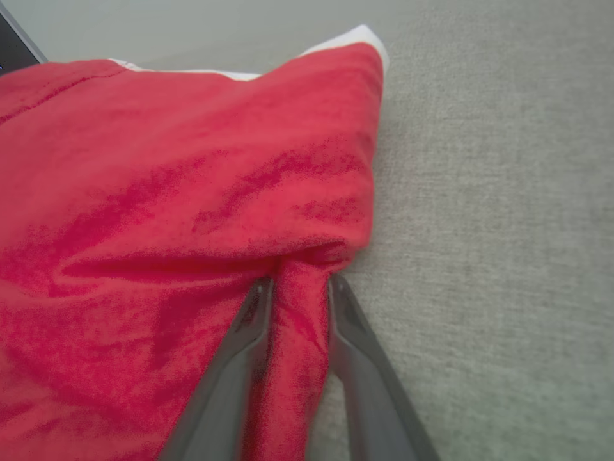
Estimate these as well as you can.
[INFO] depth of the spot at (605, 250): 76 mm
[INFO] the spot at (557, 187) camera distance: 90 mm
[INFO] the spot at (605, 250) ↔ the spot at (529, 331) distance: 29 mm
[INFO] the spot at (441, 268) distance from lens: 86 mm
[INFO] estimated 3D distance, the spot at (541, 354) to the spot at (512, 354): 6 mm
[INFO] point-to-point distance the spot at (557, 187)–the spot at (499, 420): 65 mm
